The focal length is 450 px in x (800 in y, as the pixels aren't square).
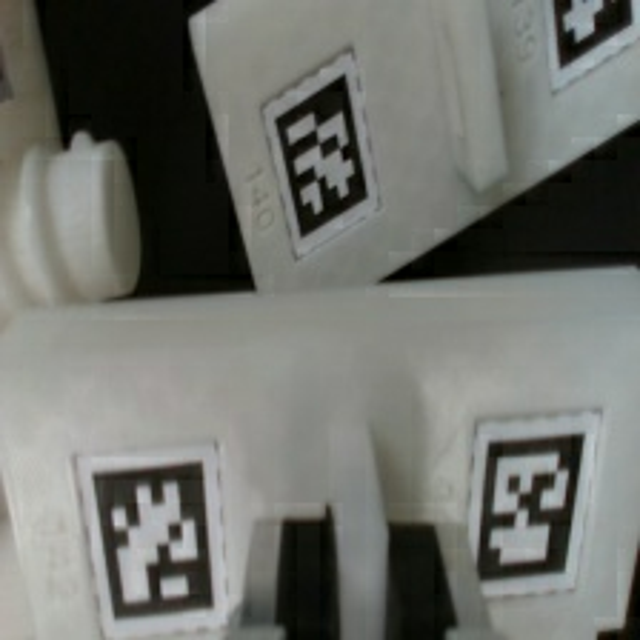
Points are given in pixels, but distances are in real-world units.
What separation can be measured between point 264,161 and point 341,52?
26 millimetres

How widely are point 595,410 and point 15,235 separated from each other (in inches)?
4.55

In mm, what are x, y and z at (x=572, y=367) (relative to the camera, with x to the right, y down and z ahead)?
(44, 5, 81)

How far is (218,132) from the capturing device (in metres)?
0.12

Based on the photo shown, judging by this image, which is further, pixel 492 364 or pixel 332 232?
pixel 332 232

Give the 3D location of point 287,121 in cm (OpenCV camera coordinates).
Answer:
(-1.0, -2.9, 11.9)

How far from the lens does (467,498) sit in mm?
85

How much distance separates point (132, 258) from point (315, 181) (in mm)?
47

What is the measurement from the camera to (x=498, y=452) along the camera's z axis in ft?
0.27

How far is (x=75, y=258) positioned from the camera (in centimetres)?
9.6

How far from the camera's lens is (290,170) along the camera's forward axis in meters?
0.12

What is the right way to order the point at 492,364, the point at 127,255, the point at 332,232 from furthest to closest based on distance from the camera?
the point at 332,232, the point at 127,255, the point at 492,364

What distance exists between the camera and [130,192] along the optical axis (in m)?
0.11

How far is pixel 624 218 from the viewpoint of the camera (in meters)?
0.14

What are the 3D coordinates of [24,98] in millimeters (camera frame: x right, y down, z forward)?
(-75, -30, 113)

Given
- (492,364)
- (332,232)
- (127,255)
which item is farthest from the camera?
(332,232)

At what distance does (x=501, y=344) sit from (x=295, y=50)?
6.7cm

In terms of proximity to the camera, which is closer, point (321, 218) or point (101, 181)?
point (101, 181)

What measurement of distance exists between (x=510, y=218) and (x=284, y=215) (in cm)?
7.1

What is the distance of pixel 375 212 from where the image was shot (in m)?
0.12

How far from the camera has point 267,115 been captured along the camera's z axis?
118mm

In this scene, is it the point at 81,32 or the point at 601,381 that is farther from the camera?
the point at 81,32

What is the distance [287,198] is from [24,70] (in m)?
0.07
